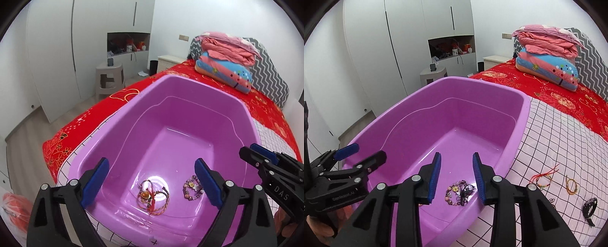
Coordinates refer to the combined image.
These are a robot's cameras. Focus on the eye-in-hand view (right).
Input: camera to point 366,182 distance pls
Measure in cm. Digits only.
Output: 7.9
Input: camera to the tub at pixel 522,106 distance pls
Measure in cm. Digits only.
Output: 18.0
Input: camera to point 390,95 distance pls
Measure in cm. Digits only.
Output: 128.3
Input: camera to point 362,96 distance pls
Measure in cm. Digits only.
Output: 138.0
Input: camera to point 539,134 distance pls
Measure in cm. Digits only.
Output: 35.9
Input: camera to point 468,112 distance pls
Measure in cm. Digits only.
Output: 35.0
